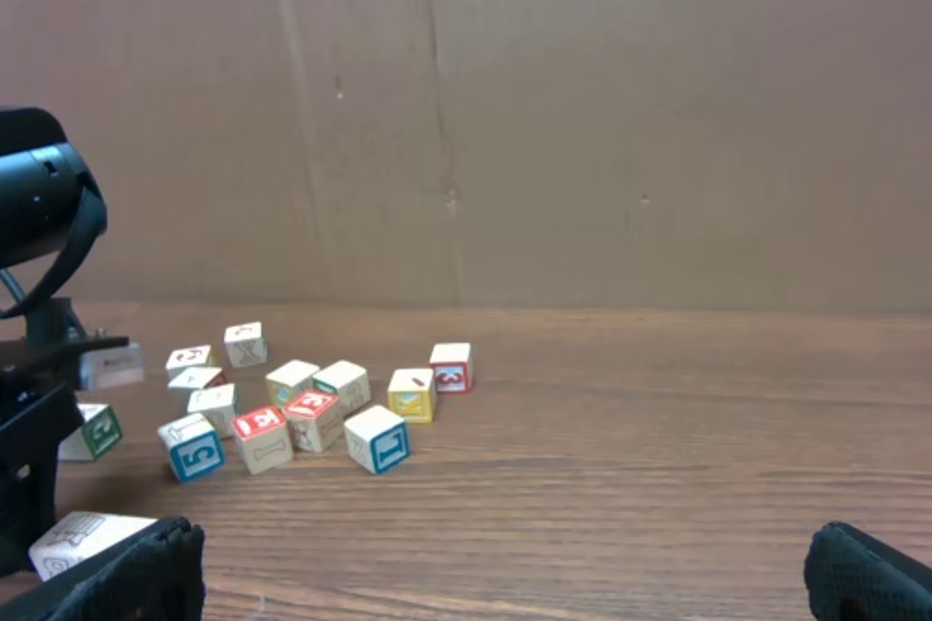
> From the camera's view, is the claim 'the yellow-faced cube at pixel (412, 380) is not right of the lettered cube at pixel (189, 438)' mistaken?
yes
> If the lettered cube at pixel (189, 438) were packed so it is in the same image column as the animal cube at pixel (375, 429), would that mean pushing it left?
no
